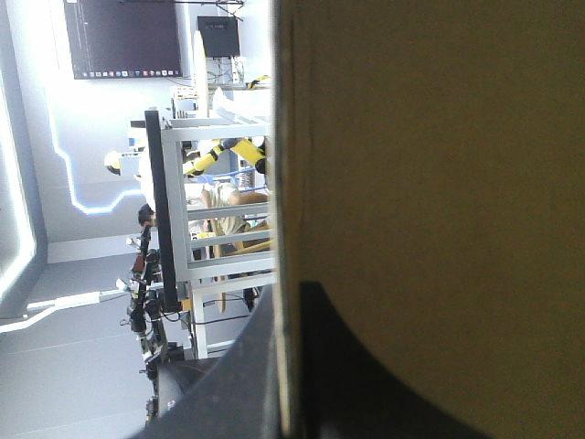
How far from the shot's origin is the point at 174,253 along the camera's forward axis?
2.090 metres

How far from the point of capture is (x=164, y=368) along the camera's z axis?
7.999 feet

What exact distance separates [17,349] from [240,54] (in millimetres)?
3819

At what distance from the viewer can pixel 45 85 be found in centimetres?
528.8

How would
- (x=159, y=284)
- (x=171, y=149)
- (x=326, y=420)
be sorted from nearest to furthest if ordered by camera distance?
(x=326, y=420) < (x=171, y=149) < (x=159, y=284)

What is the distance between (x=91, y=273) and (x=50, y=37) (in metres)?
2.758

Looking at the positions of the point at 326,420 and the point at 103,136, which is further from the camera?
the point at 103,136

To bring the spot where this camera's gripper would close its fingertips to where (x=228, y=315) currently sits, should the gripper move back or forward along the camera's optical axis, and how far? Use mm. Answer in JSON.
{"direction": "forward", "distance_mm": 4147}

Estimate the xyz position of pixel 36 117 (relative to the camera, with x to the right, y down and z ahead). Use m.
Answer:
(-2.960, -0.930, 5.347)

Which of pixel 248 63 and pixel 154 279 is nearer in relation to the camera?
pixel 154 279

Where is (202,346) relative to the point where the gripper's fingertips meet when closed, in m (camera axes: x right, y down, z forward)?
(-0.499, 0.828, 2.492)

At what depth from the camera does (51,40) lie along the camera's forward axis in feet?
17.061

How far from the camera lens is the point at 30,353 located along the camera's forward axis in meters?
4.233

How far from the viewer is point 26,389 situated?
386.2cm

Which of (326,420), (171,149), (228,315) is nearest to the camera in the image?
(326,420)

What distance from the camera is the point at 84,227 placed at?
5.793 metres

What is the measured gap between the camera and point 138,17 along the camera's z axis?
5.402m

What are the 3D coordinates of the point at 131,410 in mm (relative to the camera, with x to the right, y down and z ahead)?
(-1253, 1696, 3625)

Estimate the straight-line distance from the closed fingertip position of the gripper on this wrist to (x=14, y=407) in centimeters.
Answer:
454.6

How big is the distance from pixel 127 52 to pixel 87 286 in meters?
2.790

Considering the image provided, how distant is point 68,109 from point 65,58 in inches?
23.00

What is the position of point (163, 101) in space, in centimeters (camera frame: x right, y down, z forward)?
(-156.9, -119.6, 565.7)

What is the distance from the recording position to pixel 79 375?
3956 mm

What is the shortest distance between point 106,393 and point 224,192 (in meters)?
2.126

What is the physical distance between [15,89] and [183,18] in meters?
2.075

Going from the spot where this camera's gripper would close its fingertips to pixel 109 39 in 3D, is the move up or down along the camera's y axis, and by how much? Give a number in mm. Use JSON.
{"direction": "up", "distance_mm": 1887}

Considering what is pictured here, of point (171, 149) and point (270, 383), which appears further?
point (171, 149)
